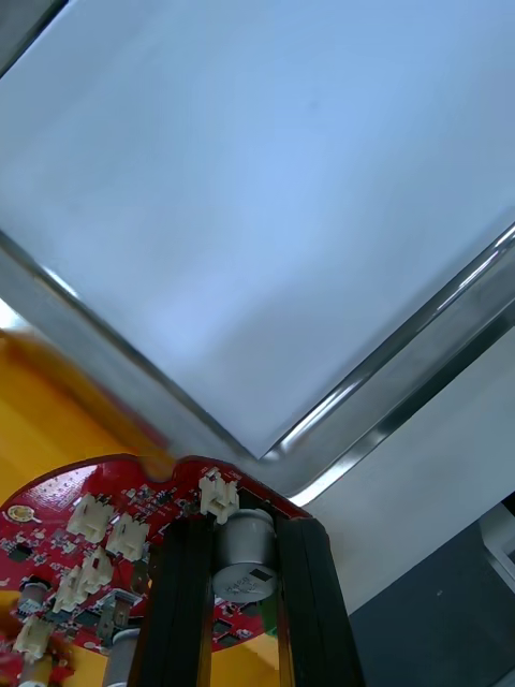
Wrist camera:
**How far from the camera would you say the metal tray near (408, 354) is?
[A] 9 inches
[B] 5 inches**
A

**Estimate the distance that separates the metal tray near (408, 354) and pixel (109, 121).
[A] 12 inches
[B] 7 inches
[C] 20 inches
[D] 4 inches**
B

**what is distance between pixel (48, 422) and pixel (392, 233)
[A] 15 inches
[B] 7 inches**
B

**When you look at this picture and think about how far things are from the camera, which would you say is nearer, pixel (150, 399) or pixel (109, 121)?
[A] pixel (150, 399)
[B] pixel (109, 121)**
B

**Kindly provide the distance between pixel (68, 421) and pixel (376, 219).
[A] 7 inches
[B] 33 inches
[C] 20 inches
[D] 12 inches**
A

**Less than 11 inches between the lens and pixel (68, 421)?
[A] Yes
[B] No**
A

**In three-dimensional space, how far apart are pixel (150, 399) and pixel (393, 403)?
[A] 10 inches
[B] 5 inches
[C] 2 inches**
B

